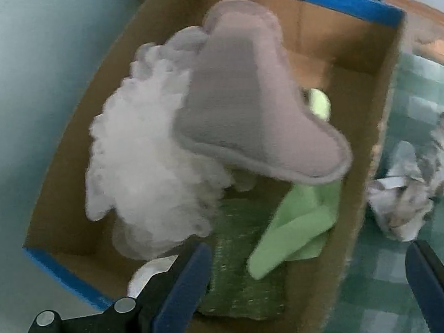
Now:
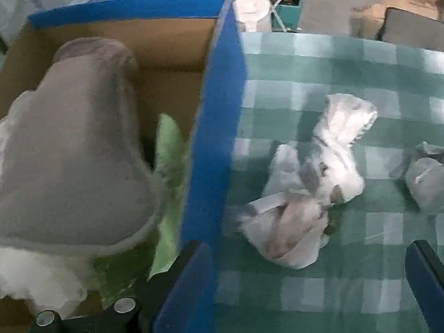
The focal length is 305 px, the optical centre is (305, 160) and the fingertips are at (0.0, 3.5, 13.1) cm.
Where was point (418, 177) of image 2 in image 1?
out of view
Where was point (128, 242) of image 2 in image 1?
[327, 179]
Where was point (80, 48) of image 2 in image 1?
[244, 8]
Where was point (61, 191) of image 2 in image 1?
[269, 119]
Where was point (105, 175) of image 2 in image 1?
[301, 119]
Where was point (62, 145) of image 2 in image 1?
[258, 82]
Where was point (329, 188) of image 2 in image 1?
[438, 182]
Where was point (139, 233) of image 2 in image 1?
[336, 173]
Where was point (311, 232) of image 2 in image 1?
[419, 213]
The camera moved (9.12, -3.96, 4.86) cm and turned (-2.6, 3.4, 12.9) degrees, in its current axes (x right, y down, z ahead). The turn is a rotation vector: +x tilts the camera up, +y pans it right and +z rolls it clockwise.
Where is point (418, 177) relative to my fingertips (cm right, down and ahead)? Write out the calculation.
Match in image 1: out of view, so can't triangulate
Depth by eye ≈ 22.8 cm
Right of the camera ≈ 8.9 cm
Down from the camera ≈ 1.4 cm
From the fingertips = (right, down, depth) - fingertips = (8.9, 1.4, 22.8) - (0.0, 3.5, 13.1) = (8.9, -2.1, 9.7) cm
Would closing now pinch that exact spot? no
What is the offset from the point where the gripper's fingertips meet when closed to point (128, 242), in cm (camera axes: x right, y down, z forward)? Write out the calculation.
Match in image 1: (327, 179)
Lens distortion: too large to triangulate
Depth by eye ≈ 12.9 cm
Right of the camera ≈ -8.8 cm
Down from the camera ≈ 4.1 cm
From the fingertips = (right, down, depth) - fingertips = (-8.8, 4.1, 12.9) - (0.0, 3.5, 13.1) = (-8.8, 0.6, -0.2) cm
Would closing now pinch that exact spot? no
